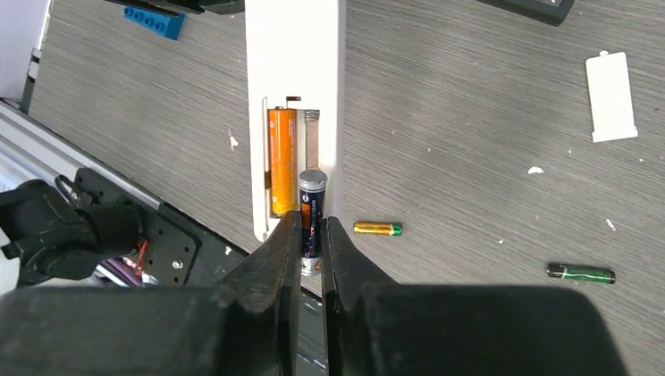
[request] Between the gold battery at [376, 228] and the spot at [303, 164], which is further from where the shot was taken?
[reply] the gold battery at [376, 228]
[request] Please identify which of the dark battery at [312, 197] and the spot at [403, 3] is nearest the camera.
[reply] the dark battery at [312, 197]
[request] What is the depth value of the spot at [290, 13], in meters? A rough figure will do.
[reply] about 0.14 m
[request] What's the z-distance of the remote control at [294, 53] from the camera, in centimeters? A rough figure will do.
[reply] about 14 cm
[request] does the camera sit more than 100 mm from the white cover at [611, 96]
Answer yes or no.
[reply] yes
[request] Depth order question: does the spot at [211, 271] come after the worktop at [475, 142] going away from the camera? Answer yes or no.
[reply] yes
